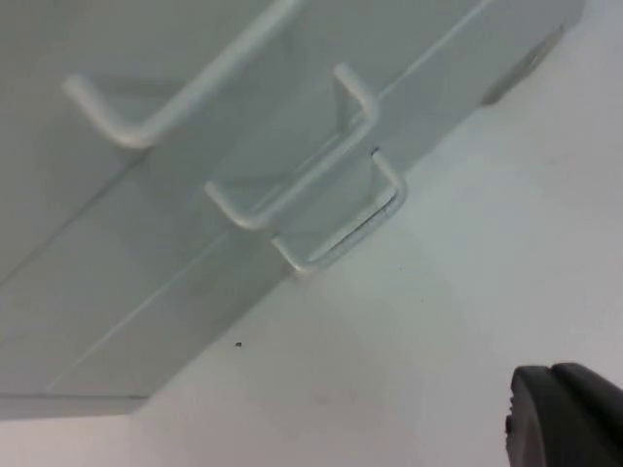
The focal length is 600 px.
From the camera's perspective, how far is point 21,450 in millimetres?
374

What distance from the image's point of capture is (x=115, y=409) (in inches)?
13.44

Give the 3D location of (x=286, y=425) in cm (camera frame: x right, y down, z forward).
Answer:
(-1.6, 10.1, 33.5)

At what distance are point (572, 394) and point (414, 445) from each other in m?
0.227

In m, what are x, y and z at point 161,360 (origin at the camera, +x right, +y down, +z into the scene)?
(-0.085, 0.064, 0.330)

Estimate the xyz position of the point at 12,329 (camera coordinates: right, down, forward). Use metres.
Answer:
(-0.111, 0.031, 0.222)

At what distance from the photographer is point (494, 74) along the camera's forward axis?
1.103 feet

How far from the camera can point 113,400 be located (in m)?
0.330

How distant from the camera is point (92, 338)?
10.43 inches

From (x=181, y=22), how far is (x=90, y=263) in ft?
0.328

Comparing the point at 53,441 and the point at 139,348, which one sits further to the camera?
the point at 53,441

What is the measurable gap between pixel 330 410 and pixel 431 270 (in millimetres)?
96

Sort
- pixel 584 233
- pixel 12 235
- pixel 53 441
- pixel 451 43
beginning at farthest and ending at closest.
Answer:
pixel 53 441
pixel 584 233
pixel 451 43
pixel 12 235

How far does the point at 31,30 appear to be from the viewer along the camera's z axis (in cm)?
13.8

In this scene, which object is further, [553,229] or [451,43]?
[553,229]

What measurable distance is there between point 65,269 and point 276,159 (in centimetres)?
9.2

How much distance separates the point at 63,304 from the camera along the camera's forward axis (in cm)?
23.1

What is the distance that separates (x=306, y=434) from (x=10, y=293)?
183 millimetres

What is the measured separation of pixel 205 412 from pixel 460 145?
0.215 meters

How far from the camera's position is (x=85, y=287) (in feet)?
0.759

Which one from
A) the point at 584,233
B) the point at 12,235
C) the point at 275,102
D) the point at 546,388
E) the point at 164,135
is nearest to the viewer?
the point at 546,388

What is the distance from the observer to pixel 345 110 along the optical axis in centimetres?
25.6
